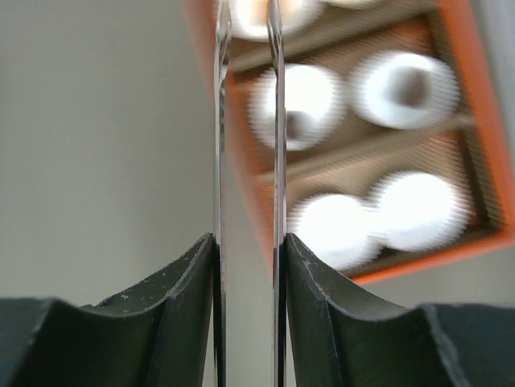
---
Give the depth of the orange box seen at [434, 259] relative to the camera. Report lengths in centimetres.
The camera is 26.8 cm from the orange box seen at [434, 259].

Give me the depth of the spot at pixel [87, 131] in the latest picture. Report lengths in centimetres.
34.0 cm.

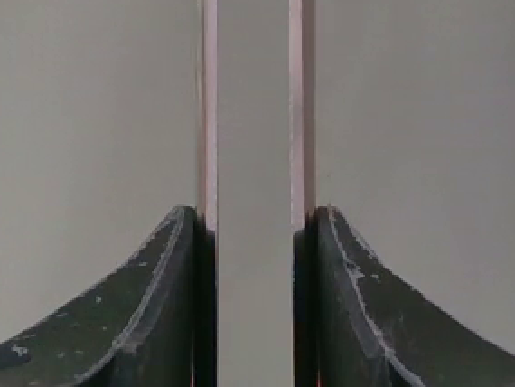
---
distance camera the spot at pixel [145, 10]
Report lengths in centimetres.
Around 29.0 cm.

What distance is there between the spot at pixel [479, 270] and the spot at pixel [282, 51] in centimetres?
Just about 11.8 cm.

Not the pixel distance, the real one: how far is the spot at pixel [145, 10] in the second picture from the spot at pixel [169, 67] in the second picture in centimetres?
Estimated: 2.6 cm.

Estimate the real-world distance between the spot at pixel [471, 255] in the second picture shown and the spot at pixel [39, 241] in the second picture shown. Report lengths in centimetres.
Somewhere around 18.0 cm.

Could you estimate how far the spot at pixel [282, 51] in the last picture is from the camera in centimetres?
Its depth is about 28.3 cm.

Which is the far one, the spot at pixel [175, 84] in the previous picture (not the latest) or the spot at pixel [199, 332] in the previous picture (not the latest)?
the spot at pixel [175, 84] in the previous picture (not the latest)

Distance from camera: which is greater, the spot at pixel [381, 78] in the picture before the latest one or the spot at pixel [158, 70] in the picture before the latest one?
the spot at pixel [158, 70] in the picture before the latest one

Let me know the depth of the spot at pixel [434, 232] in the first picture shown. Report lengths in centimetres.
28.1 cm.

